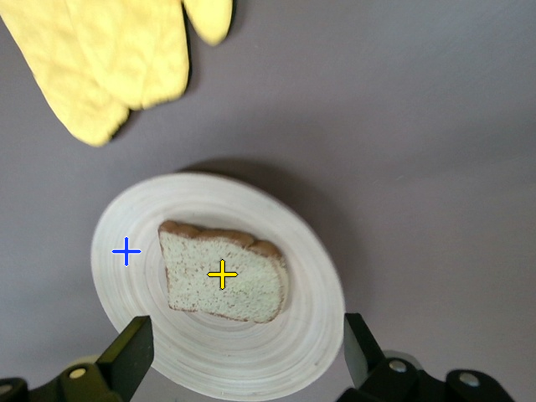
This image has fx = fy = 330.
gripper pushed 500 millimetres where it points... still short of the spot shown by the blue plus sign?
No.
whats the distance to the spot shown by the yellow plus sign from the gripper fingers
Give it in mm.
197 millimetres.
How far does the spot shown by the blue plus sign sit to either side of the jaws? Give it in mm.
Left by 152 millimetres.
